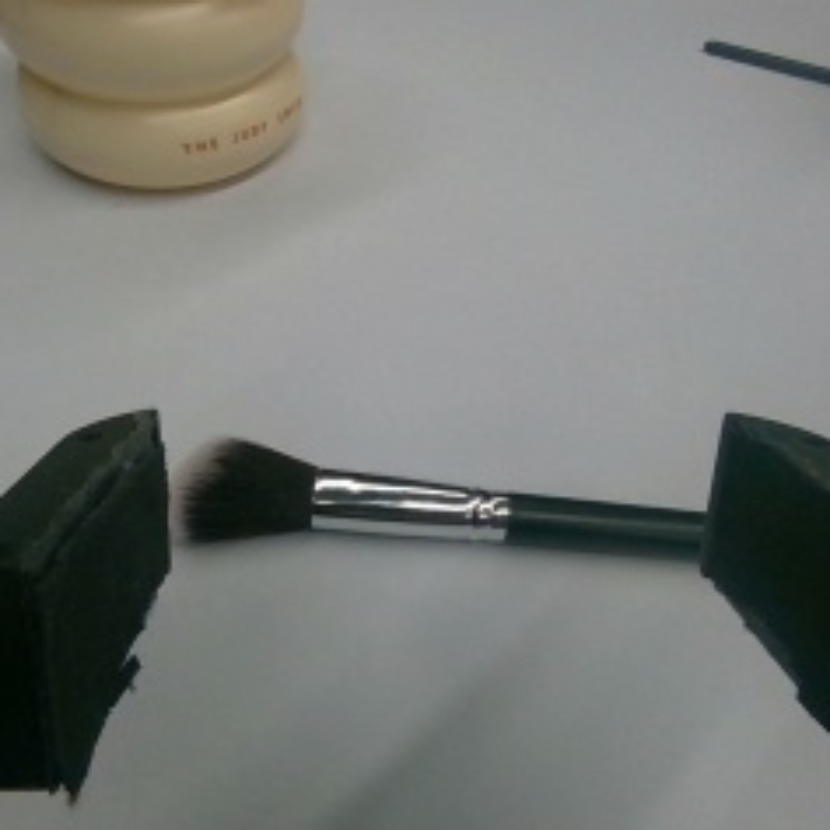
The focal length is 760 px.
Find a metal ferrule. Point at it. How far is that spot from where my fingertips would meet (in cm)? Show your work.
Where the fingertips would meet: pixel (436, 460), depth ≈ 11.4 cm
Metal ferrule: pixel (372, 506), depth ≈ 18.4 cm
Forward = object depth - fingertip depth = 18.4 - 11.4 = 7.0 cm
Right of the fingertips ≈ -0.9 cm
Down from the fingertips ≈ 1.6 cm
Distance = sqrt(forward^2 + right^2 + down^2) = sqrt(7.0^2 + (-0.9)^2 + 1.6^2) = 7.2 cm
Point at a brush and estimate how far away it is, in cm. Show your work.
Pixel: (253, 492)
Edges: (183, 489), (635, 505)
Size in the image = sqrt((635 - 183)^2 + (505 - 489)^2) = 452 px
Real size ≈ 11.2 cm
Depth = focal length * real size / size in the image = 760 * 11.2 / 452 = 18.8 cm
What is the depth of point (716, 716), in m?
0.164
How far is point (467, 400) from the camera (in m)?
0.217
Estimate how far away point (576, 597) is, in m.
0.180
